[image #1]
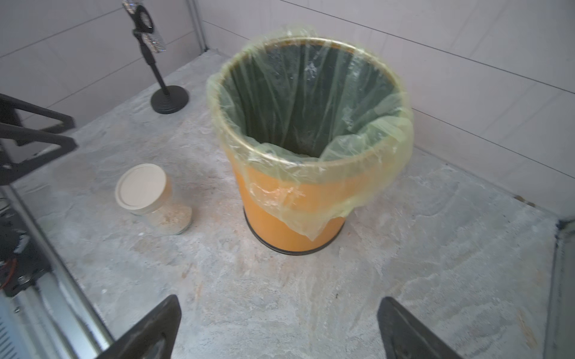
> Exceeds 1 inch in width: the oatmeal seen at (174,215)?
Yes
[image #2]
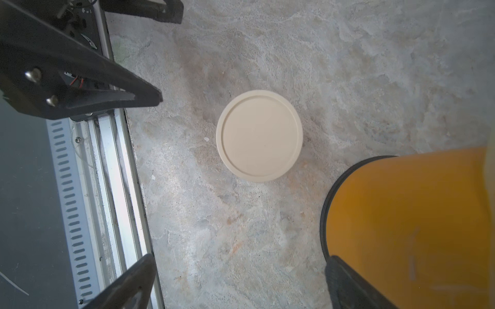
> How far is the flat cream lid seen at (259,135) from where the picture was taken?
About 6.4 inches
